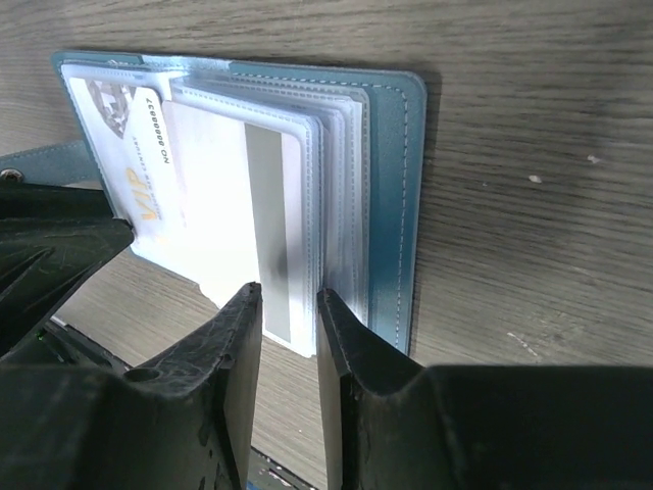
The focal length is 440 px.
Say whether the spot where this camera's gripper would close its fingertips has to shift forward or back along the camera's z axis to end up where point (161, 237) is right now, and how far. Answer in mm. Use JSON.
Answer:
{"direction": "forward", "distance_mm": 42}

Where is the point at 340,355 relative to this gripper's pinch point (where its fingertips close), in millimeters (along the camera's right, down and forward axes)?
(16, 4, -61)

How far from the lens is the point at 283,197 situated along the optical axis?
0.433 feet

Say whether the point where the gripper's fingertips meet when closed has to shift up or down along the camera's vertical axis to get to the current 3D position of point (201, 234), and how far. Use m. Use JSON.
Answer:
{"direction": "up", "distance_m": 0.022}

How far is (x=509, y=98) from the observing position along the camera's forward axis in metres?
0.096

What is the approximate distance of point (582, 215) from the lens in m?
0.101

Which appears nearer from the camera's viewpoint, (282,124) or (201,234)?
(282,124)

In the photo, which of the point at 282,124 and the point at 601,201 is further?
the point at 282,124

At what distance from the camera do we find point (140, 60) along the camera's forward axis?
150 mm

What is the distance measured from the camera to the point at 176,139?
15.0 centimetres

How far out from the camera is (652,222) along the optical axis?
9.4 centimetres

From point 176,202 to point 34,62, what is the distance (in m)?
0.107

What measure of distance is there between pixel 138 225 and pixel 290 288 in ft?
0.303

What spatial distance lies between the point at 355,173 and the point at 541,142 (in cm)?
4.4

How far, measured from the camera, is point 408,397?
0.139ft

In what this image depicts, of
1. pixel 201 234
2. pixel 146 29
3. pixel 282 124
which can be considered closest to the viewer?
pixel 282 124

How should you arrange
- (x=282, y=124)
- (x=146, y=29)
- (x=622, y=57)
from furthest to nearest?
(x=146, y=29), (x=282, y=124), (x=622, y=57)

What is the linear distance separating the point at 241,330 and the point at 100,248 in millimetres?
129

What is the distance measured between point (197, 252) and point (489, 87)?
0.126 m

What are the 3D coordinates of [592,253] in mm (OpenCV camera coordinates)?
(60, 2, 104)

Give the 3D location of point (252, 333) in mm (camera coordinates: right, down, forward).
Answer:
(-20, 23, 116)

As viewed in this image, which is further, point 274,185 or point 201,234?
point 201,234

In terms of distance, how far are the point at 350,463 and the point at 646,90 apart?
84mm

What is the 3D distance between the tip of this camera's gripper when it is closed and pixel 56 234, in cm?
10.6

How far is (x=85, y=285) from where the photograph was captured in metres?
0.323

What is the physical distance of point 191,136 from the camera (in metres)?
0.144

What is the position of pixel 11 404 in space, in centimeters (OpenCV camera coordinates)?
(-2.4, 1.2, 3.1)
